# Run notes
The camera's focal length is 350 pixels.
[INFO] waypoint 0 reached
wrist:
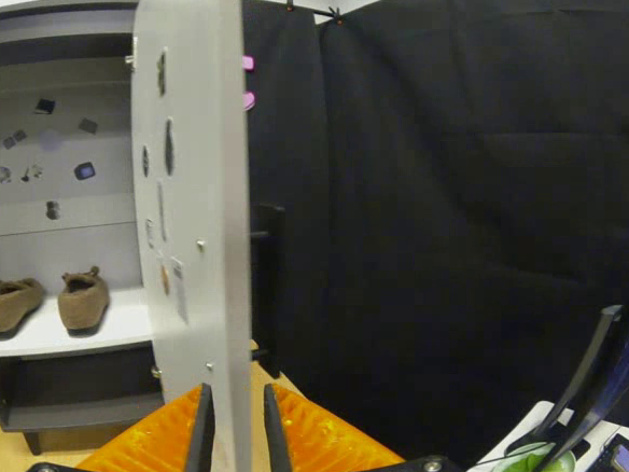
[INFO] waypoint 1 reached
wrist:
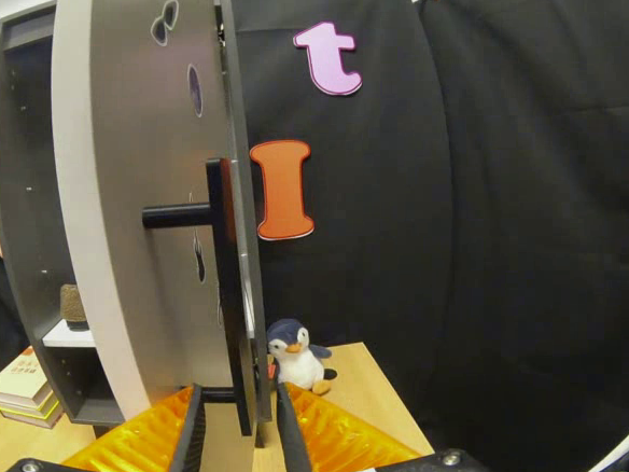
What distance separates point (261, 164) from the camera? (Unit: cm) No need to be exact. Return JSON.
{"result_cm": 83}

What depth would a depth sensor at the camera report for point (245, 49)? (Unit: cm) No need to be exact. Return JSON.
{"result_cm": 75}

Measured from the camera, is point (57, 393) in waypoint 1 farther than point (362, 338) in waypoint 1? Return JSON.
{"result": false}

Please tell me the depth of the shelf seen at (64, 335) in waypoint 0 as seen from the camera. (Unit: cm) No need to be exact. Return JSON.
{"result_cm": 42}

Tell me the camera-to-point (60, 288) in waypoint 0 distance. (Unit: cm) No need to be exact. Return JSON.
{"result_cm": 61}

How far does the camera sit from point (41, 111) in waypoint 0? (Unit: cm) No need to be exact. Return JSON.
{"result_cm": 54}

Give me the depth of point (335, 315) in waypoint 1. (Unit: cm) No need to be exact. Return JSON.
{"result_cm": 95}

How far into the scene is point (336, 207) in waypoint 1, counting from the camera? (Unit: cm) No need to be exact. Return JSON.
{"result_cm": 88}

